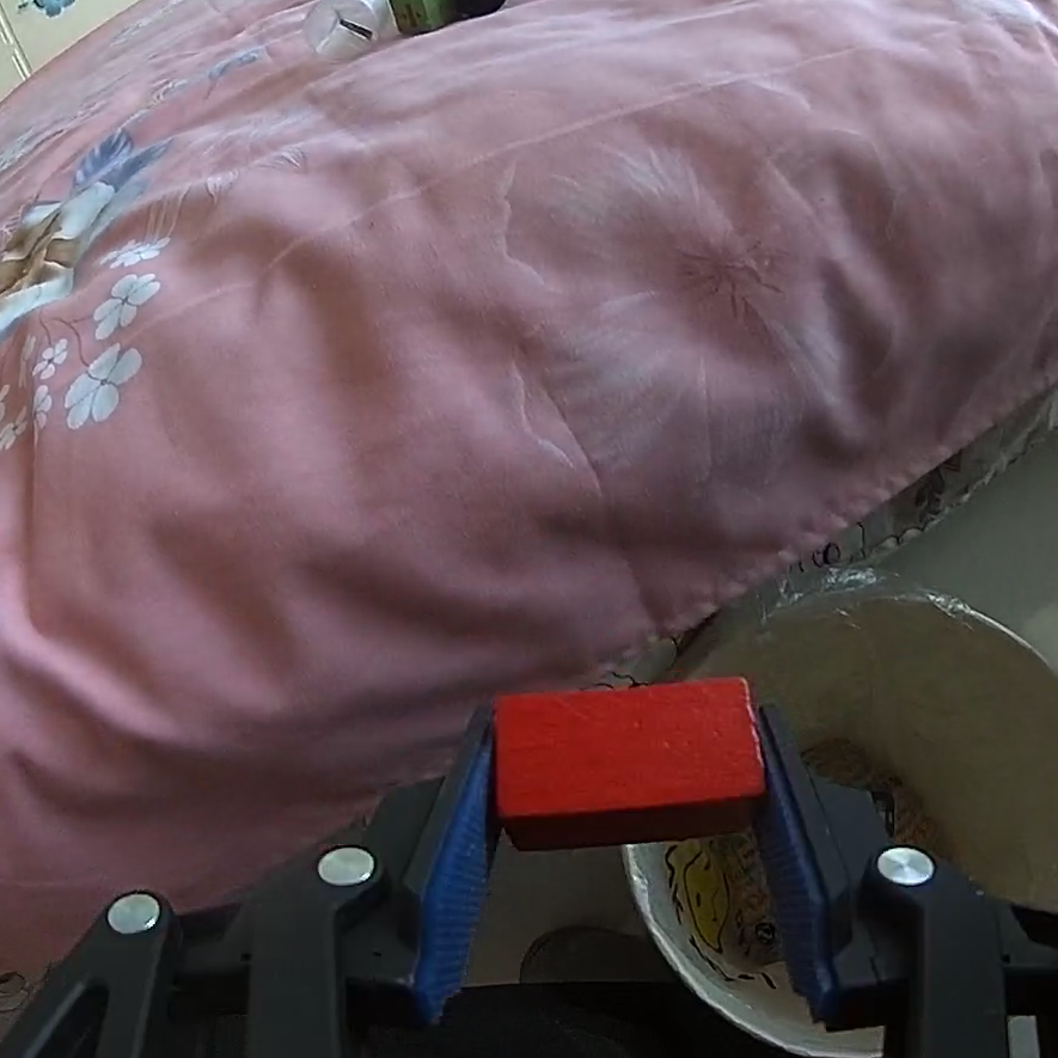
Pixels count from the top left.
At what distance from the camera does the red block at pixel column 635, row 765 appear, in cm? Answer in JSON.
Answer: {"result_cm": 10.3}
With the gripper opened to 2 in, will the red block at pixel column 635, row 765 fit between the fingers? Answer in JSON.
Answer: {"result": true}
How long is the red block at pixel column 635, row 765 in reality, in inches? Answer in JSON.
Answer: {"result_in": 1.5}
